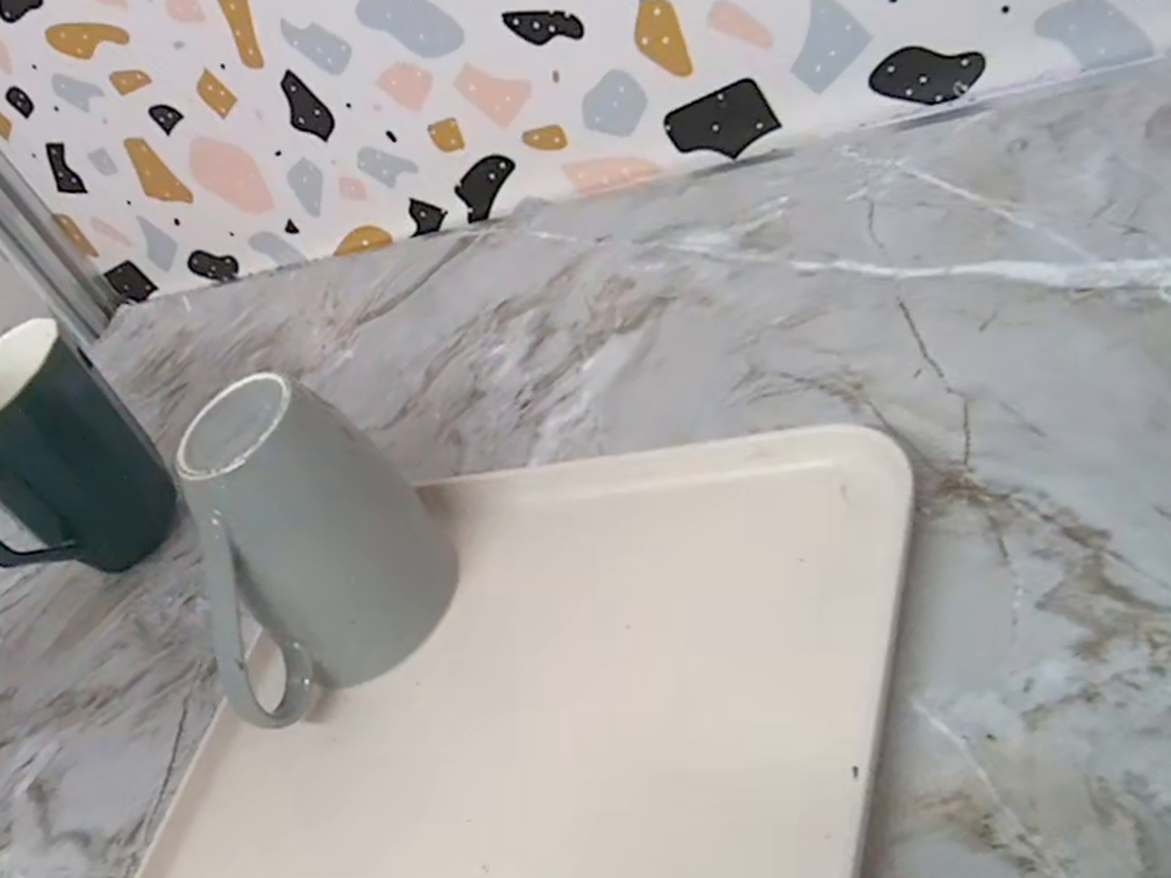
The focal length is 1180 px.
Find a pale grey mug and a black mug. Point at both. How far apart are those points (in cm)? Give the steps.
Pale grey mug: at (327, 552), depth ≈ 43.5 cm
Black mug: at (46, 441), depth ≈ 57.0 cm
Gap across the image ≈ 15.7 cm
Depth gap = 57.0 − 43.5 = 13.5 cm
Distance = √(gap across the image² + depth gap²) = √(15.7² + 13.5²) = 20.7 cm
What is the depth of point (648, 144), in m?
0.622
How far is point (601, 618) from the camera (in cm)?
42.7
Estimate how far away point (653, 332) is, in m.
0.519
